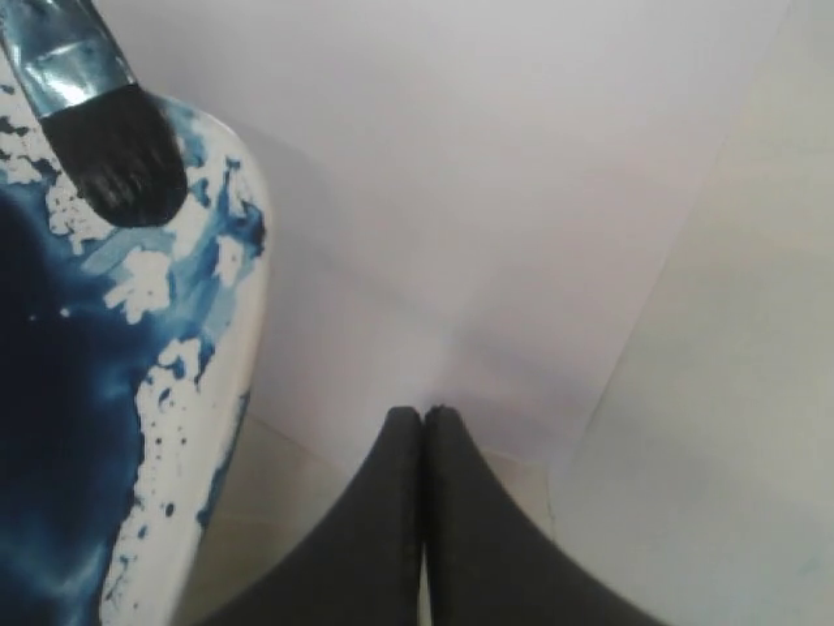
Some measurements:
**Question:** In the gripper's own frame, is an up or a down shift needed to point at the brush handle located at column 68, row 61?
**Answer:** up

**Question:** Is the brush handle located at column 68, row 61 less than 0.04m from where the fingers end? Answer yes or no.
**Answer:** no

